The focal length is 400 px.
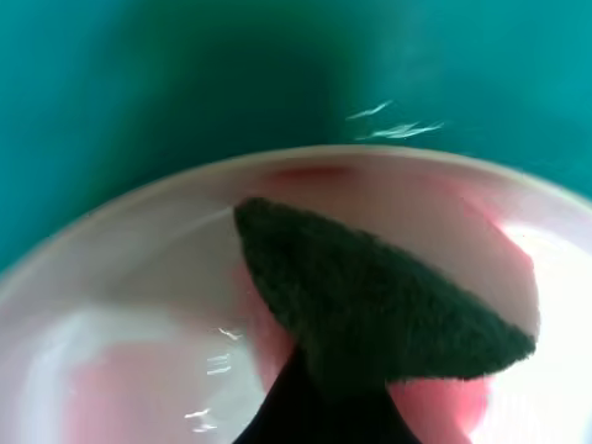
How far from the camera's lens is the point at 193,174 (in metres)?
0.09

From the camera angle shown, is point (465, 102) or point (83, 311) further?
point (83, 311)

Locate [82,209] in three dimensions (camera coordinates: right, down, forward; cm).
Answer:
(-4.7, -0.3, 9.2)

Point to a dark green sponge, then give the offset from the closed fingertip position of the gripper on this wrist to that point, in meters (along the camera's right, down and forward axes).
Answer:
[375,302], offset (0.010, -0.017, -0.014)

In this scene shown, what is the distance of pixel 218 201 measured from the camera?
3.54 inches

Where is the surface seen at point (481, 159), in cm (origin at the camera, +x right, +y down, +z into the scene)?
(4.0, -1.3, 8.3)

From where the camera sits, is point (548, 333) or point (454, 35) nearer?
point (454, 35)

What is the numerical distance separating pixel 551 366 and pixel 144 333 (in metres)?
0.10

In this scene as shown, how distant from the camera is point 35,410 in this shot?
0.357 feet

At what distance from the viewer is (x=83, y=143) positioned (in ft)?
0.28

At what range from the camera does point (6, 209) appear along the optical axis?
0.303ft

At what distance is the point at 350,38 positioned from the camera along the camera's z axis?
7.7cm

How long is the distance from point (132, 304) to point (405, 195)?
70mm

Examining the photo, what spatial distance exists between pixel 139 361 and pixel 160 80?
0.226 ft

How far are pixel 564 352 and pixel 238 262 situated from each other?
85 mm

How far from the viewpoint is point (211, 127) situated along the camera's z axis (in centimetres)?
8.5

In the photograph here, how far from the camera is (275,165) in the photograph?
0.283 ft

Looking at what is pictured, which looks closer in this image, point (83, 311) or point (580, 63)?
point (580, 63)
